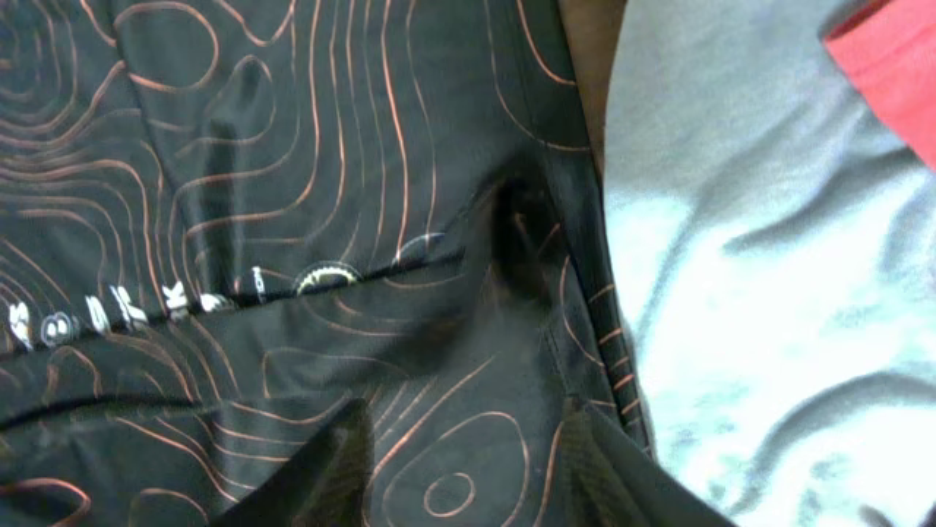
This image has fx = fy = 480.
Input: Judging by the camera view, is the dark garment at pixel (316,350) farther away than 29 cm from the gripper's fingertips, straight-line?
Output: no
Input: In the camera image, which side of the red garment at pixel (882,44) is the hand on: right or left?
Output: left
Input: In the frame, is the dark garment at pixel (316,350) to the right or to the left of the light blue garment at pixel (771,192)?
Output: left
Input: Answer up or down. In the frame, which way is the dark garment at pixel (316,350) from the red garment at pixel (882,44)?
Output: down
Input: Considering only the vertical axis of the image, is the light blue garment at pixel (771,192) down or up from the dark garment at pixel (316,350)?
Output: up
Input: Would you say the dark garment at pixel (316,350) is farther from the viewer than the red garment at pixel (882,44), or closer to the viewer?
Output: farther
